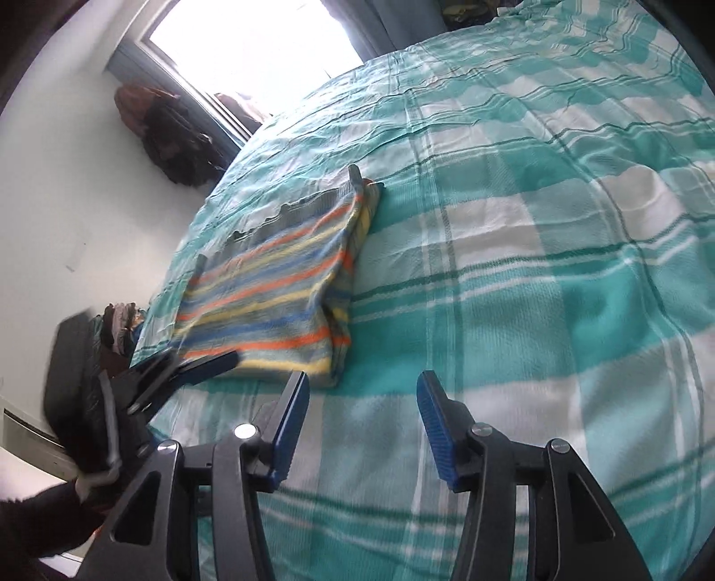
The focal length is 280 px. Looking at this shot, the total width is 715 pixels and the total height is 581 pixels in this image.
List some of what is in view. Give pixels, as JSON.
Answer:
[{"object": "bright window", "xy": [250, 48]}]

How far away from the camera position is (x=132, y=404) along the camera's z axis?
0.126m

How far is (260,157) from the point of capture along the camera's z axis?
741mm

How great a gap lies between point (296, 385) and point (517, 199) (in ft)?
0.739

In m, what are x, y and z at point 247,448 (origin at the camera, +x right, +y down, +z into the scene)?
(-0.033, 0.041, 0.069)

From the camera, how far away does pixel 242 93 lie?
6.968 feet

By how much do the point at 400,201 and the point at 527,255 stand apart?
0.146 meters

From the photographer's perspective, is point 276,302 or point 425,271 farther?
point 276,302

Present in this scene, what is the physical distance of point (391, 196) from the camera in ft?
0.922

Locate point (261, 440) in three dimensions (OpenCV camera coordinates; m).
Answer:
(-0.030, 0.040, 0.072)

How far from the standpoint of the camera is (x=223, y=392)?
25.2 centimetres

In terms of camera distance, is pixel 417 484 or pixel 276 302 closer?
pixel 417 484

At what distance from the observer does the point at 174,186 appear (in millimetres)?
1901

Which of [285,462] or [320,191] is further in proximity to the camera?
[320,191]

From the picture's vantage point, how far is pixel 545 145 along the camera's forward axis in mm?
211

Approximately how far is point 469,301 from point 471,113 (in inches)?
12.81

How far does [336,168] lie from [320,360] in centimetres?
31.7

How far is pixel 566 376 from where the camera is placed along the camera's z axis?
4.58 inches
